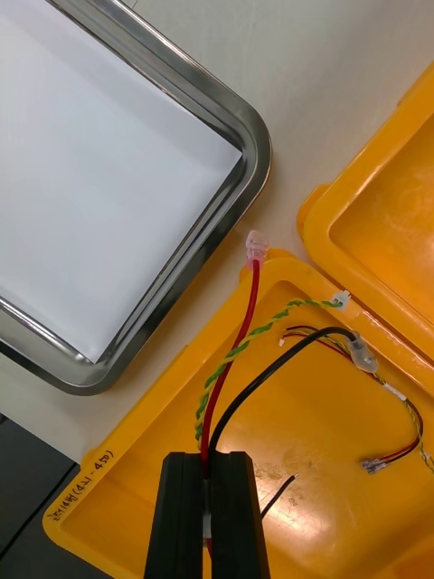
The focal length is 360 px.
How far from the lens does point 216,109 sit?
230 mm

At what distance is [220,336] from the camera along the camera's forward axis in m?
0.229

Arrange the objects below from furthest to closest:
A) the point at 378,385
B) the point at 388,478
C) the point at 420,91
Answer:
the point at 388,478, the point at 378,385, the point at 420,91

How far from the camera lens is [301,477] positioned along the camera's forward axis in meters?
0.336

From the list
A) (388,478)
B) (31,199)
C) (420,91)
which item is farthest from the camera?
(388,478)

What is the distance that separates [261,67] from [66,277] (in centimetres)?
21.5

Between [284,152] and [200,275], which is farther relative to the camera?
[200,275]

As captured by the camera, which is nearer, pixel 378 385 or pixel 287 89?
pixel 287 89

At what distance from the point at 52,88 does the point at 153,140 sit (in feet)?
0.261

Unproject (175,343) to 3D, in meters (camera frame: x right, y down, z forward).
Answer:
(-0.029, 0.046, 0.306)

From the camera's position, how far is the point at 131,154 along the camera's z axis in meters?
0.261

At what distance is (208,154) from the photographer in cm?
25.6

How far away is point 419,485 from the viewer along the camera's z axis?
1.083 feet

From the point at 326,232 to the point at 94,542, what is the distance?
0.311m

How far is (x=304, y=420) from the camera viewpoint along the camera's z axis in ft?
1.041

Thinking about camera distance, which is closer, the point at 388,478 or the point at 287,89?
the point at 287,89

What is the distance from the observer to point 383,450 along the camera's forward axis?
32.2 cm

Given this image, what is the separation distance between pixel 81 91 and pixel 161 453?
314mm

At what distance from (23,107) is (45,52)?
0.040 meters

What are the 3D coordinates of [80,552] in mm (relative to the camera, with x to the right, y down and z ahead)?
(-108, 220, 295)

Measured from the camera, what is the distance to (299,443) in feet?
1.066

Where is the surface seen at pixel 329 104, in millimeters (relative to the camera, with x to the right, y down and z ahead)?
(84, -128, 246)

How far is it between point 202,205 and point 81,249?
10.2 centimetres
